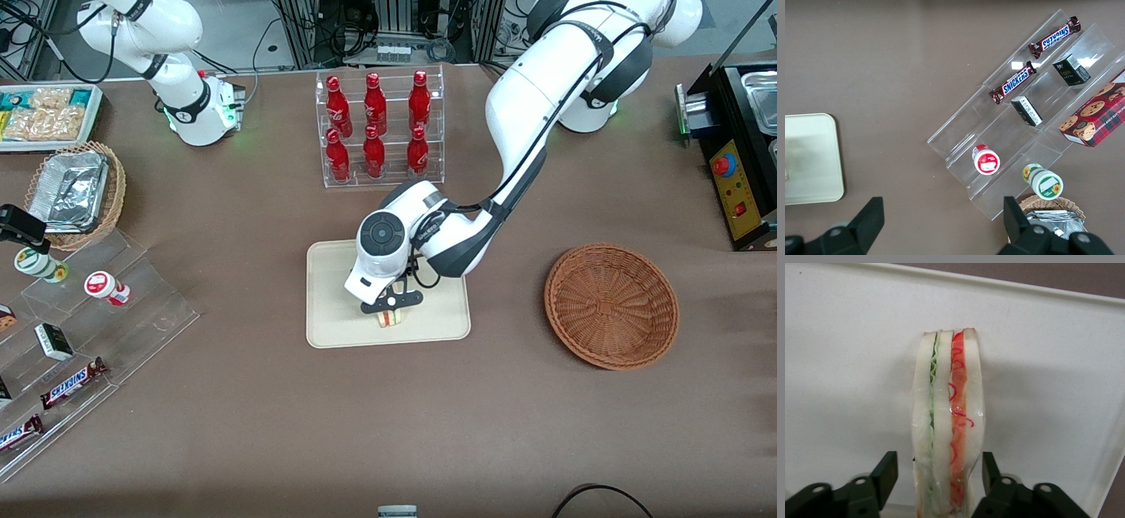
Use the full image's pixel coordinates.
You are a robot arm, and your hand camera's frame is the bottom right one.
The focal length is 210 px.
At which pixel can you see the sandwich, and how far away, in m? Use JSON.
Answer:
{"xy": [947, 417], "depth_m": 0.133}

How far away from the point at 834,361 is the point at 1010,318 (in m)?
0.166

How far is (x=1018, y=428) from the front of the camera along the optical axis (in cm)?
21.2

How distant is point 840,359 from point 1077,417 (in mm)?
239

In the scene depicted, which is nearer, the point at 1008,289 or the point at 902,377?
the point at 1008,289

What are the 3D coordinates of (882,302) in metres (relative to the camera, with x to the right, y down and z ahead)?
(-0.064, -0.079, 0.176)

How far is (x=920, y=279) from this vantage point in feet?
0.561

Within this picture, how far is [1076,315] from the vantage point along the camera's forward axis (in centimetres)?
17.9

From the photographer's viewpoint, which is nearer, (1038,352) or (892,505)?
(1038,352)

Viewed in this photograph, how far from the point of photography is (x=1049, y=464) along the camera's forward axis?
0.736 ft

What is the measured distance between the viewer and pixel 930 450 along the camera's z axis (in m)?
0.131

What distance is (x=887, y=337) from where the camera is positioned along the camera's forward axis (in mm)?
185

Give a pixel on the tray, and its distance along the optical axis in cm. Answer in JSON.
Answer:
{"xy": [849, 369], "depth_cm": 19.4}

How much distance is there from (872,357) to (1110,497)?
0.303 metres

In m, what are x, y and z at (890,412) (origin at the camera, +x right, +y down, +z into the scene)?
(-0.066, 0.019, 0.207)

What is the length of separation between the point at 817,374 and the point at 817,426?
0.183 feet

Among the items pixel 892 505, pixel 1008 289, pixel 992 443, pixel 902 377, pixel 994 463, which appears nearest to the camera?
pixel 994 463

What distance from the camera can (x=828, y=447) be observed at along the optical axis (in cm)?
21.9

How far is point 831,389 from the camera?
0.200m
